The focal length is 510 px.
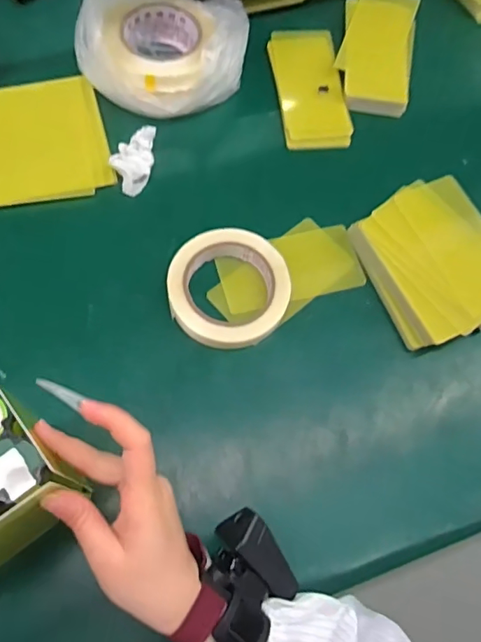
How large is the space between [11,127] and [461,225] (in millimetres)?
456

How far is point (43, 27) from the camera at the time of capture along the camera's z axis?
23.55 inches

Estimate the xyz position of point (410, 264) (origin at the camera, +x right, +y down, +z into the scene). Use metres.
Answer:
(0.157, -0.052, 0.486)

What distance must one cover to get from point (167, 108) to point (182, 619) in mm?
465

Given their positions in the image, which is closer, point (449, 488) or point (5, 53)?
point (449, 488)

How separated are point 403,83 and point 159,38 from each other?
0.901 ft

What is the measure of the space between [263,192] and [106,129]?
17.8 cm

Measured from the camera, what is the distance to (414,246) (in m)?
0.491

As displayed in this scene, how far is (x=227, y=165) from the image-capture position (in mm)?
551

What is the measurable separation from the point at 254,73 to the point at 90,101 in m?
0.184

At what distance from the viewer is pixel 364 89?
0.576m

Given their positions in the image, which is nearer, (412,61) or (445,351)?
(445,351)

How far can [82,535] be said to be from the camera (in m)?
0.286

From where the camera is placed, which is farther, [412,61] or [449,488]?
[412,61]

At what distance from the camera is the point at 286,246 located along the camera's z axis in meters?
0.505

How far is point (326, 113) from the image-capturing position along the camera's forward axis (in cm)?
57.0

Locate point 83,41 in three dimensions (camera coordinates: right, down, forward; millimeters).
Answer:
(-164, -288, 536)

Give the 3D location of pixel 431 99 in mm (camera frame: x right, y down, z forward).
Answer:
(216, -250, 609)

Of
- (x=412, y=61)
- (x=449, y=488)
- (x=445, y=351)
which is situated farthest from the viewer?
(x=412, y=61)

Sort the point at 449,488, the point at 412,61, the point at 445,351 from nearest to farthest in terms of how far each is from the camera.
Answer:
the point at 449,488
the point at 445,351
the point at 412,61

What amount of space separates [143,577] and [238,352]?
0.739ft

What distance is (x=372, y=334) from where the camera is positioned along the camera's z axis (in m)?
0.487

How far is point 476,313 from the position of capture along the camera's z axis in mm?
475
